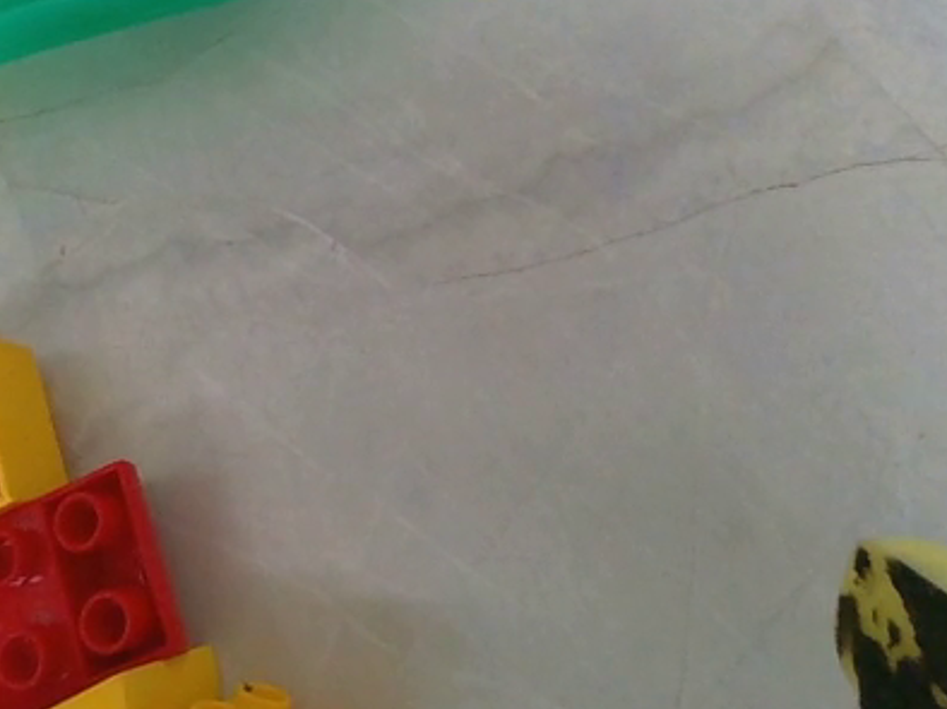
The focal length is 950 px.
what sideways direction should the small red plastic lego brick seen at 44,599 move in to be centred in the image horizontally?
right

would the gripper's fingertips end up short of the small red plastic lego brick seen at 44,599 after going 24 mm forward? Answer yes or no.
yes

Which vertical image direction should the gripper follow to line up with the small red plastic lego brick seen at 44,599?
down

